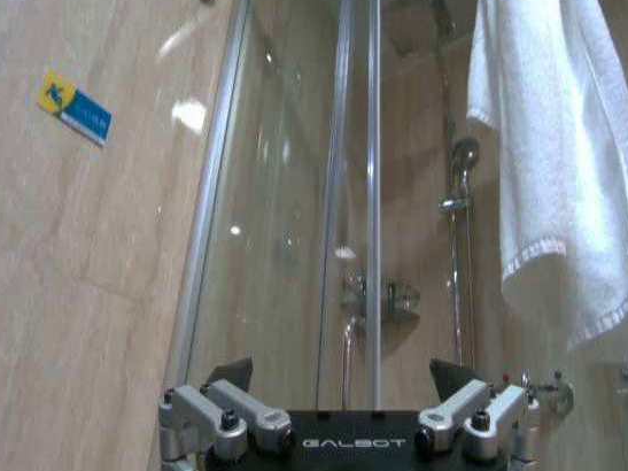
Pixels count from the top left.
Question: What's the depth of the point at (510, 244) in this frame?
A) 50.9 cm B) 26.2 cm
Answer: A

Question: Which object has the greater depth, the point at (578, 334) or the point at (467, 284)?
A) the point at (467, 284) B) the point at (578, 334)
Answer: A

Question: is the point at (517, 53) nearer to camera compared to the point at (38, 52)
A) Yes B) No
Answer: A

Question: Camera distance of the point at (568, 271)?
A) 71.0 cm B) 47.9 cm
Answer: B

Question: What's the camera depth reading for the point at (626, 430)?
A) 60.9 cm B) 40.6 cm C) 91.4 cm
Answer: C

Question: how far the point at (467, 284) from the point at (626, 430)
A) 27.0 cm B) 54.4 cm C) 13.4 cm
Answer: B

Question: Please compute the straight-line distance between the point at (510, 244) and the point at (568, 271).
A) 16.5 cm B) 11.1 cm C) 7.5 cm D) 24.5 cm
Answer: C

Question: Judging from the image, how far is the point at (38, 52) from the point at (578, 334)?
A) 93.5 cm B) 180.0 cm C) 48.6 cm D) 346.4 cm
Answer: A

